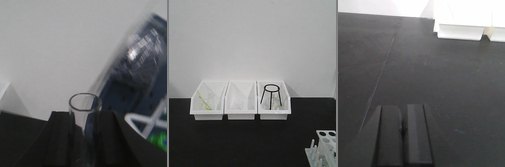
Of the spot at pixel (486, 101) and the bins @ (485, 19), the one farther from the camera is the bins @ (485, 19).
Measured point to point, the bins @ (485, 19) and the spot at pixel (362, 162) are 23 in apart.
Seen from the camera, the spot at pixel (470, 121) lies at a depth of 14 in.
